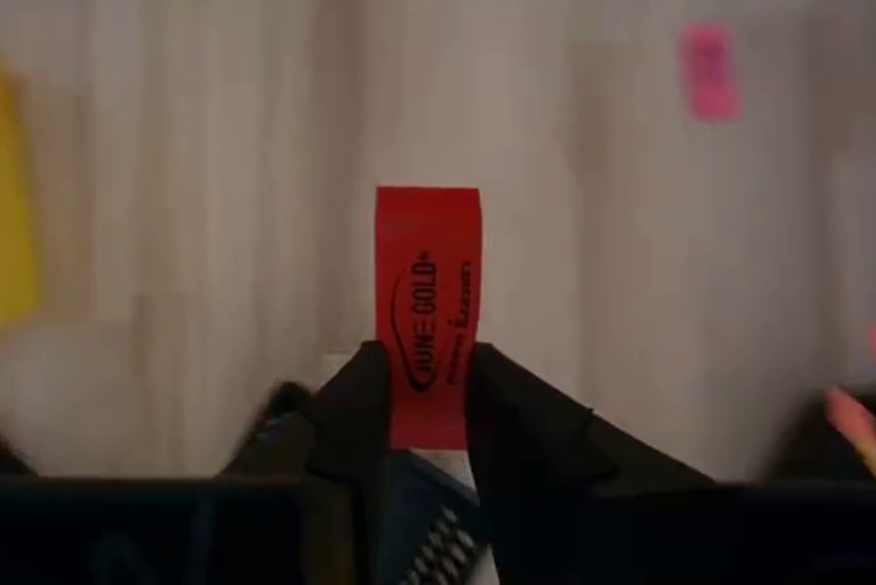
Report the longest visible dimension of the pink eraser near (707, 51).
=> about 5.3cm
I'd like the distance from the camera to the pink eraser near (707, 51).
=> about 30.3cm
